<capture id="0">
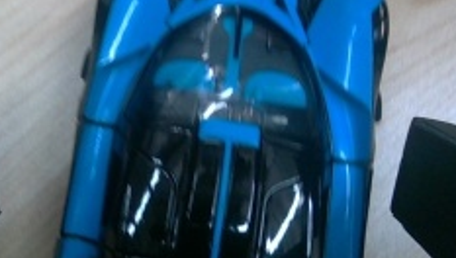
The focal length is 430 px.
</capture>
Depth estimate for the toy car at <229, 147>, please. 77 millimeters
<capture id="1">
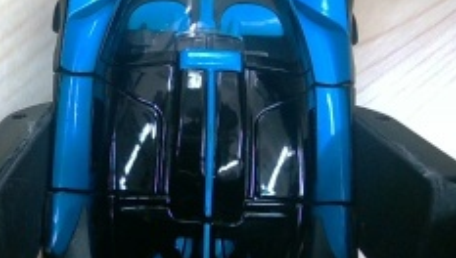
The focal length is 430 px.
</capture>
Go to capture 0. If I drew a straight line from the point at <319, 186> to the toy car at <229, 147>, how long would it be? 23 millimeters
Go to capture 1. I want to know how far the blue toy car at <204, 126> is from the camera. 73 millimeters
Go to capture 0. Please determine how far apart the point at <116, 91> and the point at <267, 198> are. 40 millimeters
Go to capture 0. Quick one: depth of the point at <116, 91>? 92 millimeters
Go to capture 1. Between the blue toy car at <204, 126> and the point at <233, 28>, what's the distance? 20 millimeters
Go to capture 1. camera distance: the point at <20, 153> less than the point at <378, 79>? yes
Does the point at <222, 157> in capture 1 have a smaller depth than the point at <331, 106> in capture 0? yes
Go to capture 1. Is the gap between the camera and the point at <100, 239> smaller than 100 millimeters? yes
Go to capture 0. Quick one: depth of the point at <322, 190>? 88 millimeters
